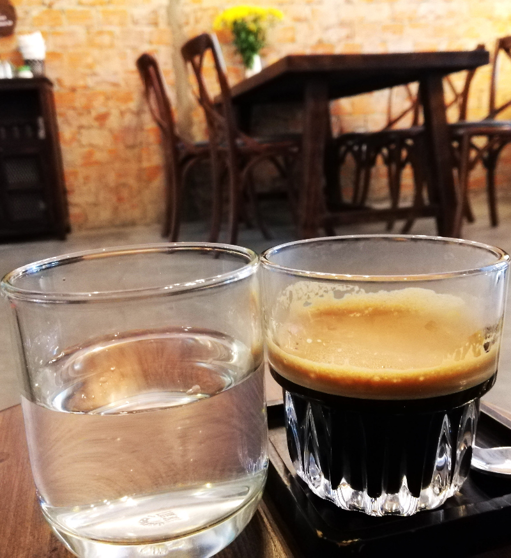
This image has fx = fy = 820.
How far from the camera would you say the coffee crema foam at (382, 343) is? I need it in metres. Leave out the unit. 0.260
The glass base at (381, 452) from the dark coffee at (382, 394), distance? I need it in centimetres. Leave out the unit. 2.1
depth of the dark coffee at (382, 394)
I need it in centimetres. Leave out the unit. 25.7
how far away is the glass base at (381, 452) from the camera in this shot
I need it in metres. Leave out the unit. 0.263
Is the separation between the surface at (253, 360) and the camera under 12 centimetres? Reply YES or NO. NO.
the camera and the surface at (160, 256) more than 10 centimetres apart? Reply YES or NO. YES.
